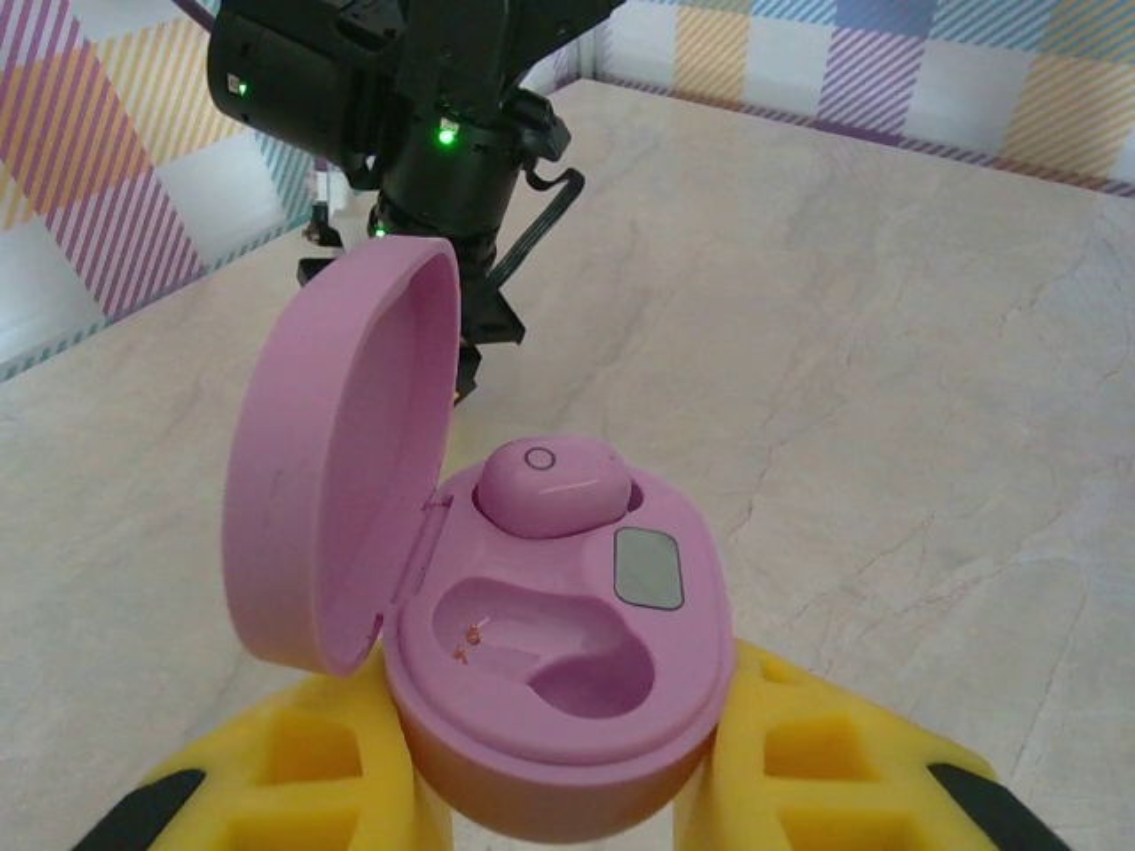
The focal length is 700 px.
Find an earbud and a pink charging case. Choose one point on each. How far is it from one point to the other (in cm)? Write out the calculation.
Earbud: at (545, 488), depth ≈ 9.1 cm
Pink charging case: at (541, 593), depth ≈ 8.3 cm
Offset in the image plane ≈ 1.2 cm
Depth offset = 9.1 − 8.3 = 0.8 cm
Straight-line distance = √(offset in the image plane² + depth offset²) = √(1.2² + 0.8²) = 1.4 cm
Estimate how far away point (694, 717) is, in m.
0.068
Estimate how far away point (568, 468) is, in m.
0.094
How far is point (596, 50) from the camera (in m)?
0.833
